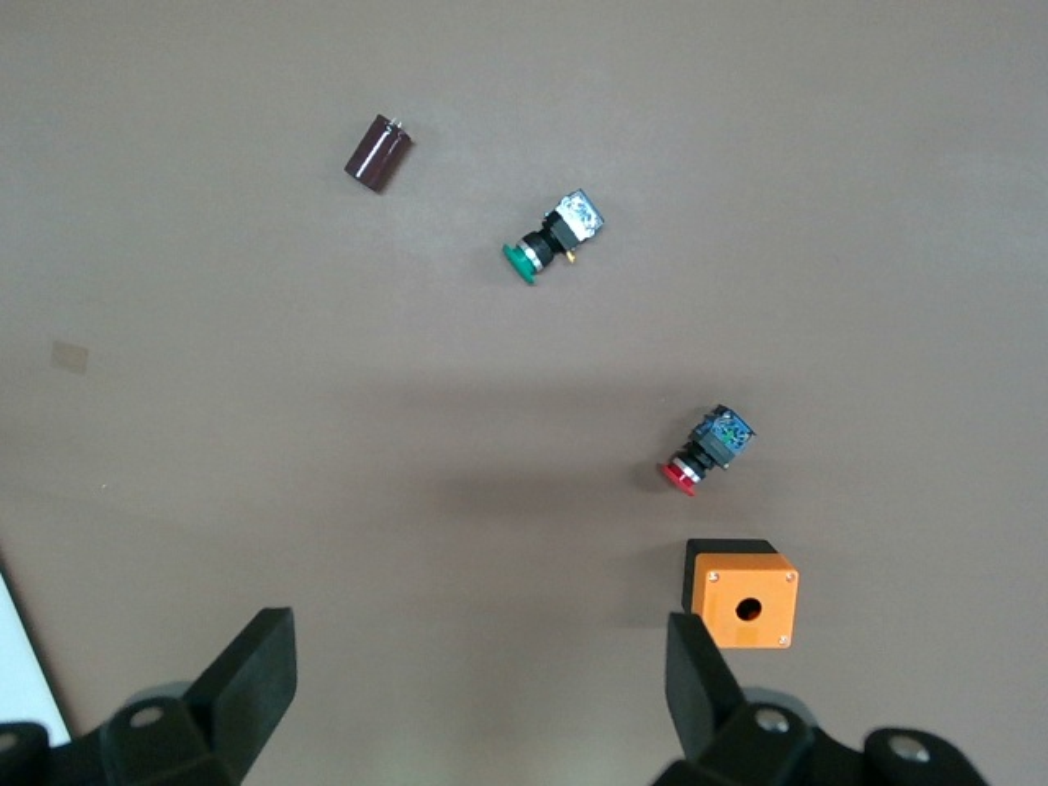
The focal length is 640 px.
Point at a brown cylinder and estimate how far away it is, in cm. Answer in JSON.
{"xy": [383, 146], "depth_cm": 48.4}
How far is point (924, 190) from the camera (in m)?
0.519
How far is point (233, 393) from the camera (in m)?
0.546
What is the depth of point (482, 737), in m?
0.613
